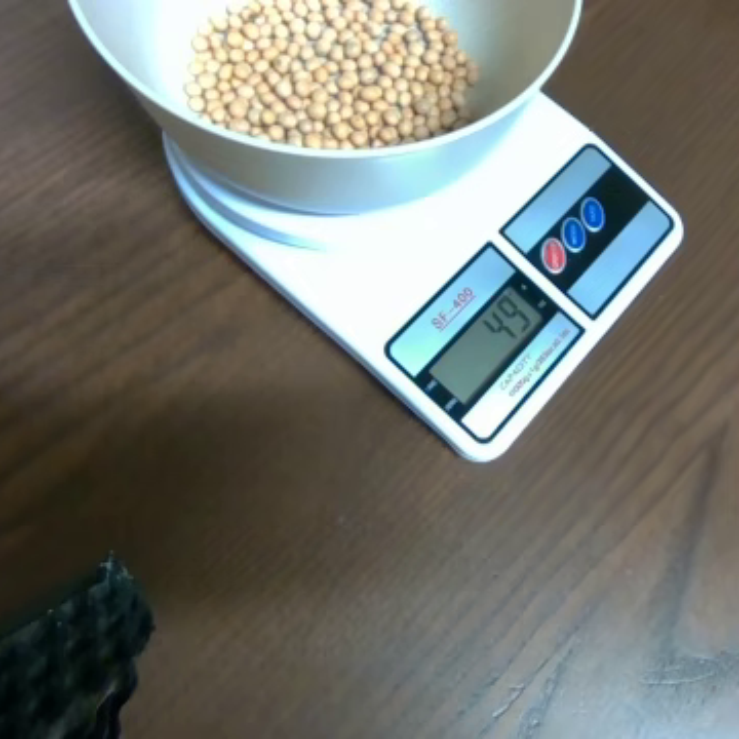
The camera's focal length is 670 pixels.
Give the two-axis move, ignoring depth, that centers the gripper on the bowl @ (514, 31). Use cm. Positive means left and up.
Answer:
[-2, 8]
Estimate the camera's range to the bowl @ (514, 31). Use cm.
Answer:
26
Is the scale @ (469, 286) inside 9 cm of the manipulator's finger tips?
Answer:
no
